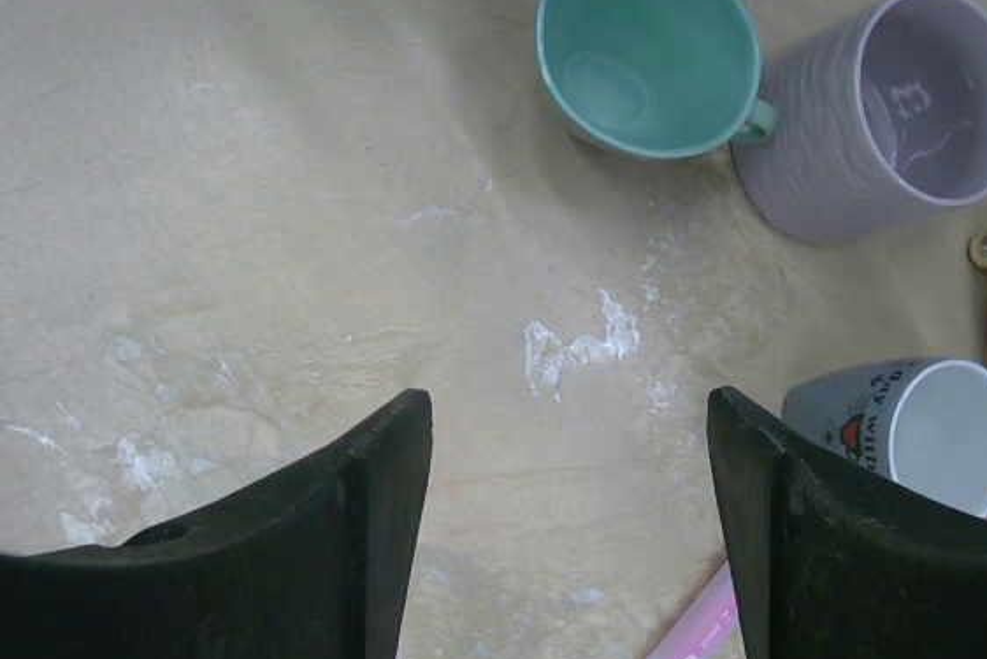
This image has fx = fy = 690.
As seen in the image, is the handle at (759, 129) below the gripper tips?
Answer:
No.
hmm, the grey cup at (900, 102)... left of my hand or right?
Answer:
Should be right.
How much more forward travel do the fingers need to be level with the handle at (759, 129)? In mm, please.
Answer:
Still 177 mm.
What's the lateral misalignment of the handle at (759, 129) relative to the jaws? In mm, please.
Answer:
For the handle at (759, 129): 83 mm to the right.
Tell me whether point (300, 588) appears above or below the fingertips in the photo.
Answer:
In the photo, point (300, 588) is below the fingertips.
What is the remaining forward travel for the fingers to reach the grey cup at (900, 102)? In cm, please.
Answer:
That'd be 22.3 cm.
